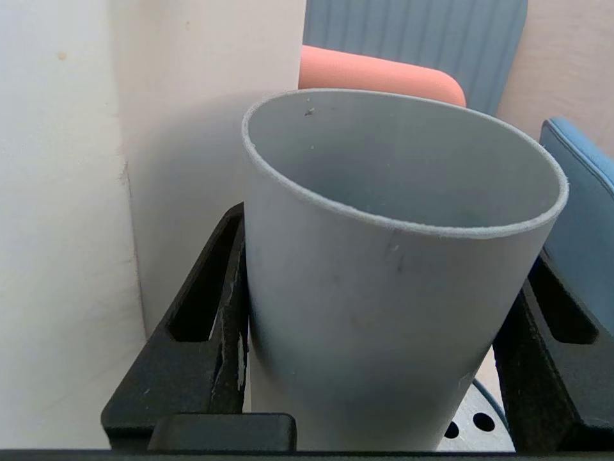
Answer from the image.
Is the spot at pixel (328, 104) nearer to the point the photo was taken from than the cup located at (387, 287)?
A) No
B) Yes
A)

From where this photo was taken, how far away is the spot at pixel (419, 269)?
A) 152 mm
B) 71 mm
B)

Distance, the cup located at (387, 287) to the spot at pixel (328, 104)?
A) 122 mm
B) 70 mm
B)

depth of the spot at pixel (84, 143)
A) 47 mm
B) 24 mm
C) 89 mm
C)

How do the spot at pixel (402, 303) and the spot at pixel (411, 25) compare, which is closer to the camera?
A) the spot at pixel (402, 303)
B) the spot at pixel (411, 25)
A)

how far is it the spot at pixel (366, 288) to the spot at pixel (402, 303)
7 mm.

